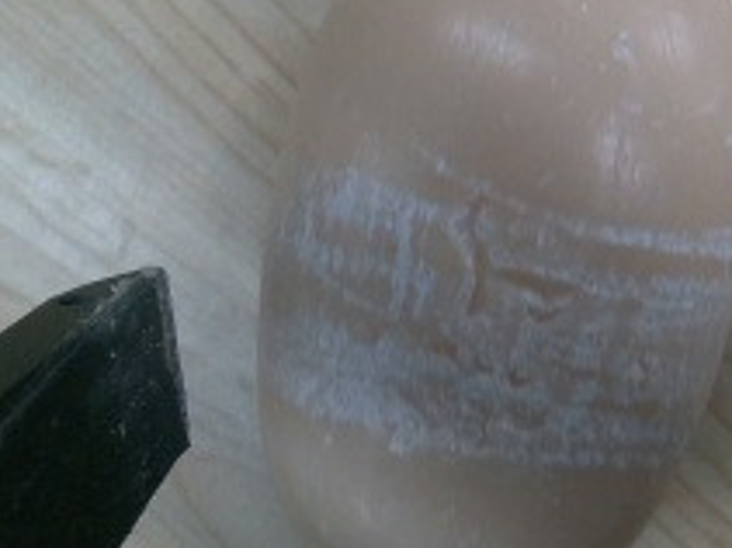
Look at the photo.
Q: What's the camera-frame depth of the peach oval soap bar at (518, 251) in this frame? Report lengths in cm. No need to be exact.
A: Its depth is about 7 centimeters.
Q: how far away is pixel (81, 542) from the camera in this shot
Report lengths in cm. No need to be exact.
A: I'd estimate 8 centimeters.
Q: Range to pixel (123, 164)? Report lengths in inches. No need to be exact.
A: Its depth is about 5 inches.
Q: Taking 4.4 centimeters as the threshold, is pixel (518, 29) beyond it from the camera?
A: Yes
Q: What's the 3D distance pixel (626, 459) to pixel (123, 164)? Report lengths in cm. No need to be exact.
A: Roughly 8 centimeters in a straight line.
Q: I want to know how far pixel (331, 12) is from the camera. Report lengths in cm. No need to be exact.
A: It's about 8 centimeters away.
